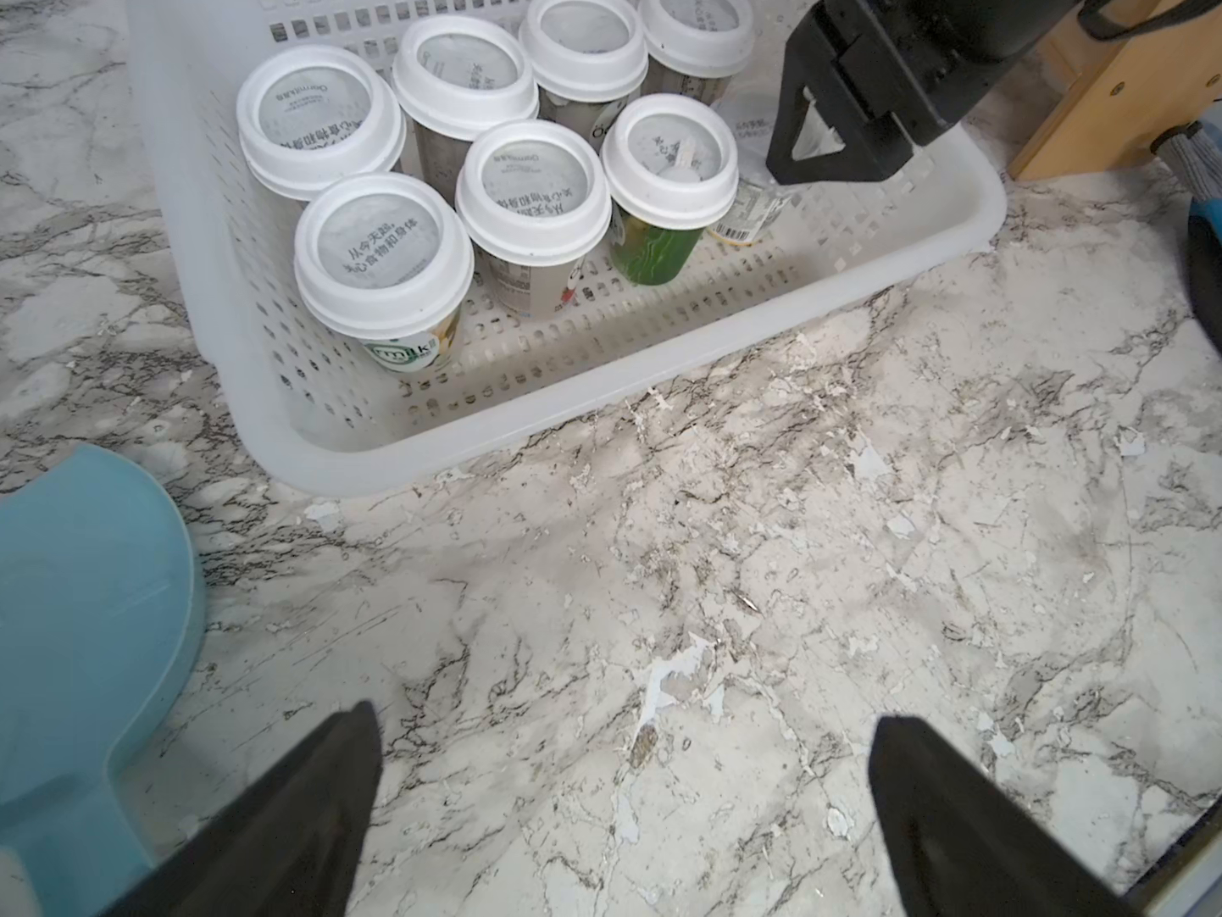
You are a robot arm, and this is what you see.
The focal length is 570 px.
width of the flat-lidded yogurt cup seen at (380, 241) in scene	7 centimetres.
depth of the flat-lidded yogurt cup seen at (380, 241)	23 centimetres.
